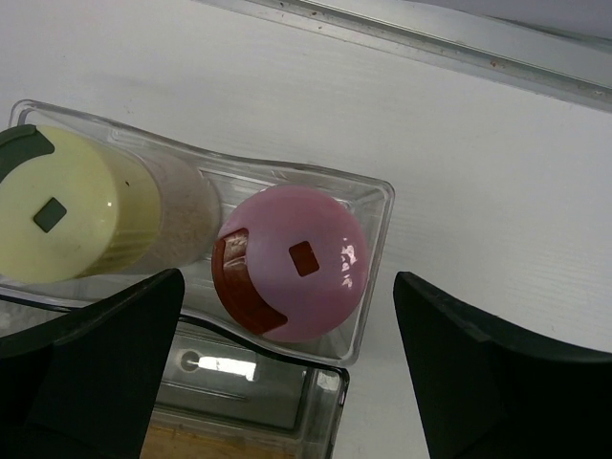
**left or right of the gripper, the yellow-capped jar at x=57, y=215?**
For the yellow-capped jar at x=57, y=215, it's left.

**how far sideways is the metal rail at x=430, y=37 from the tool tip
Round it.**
Something like 8 cm right.

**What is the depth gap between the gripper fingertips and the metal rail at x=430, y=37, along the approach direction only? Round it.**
Something like 16 cm.

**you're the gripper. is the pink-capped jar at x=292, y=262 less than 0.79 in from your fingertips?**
Nope.

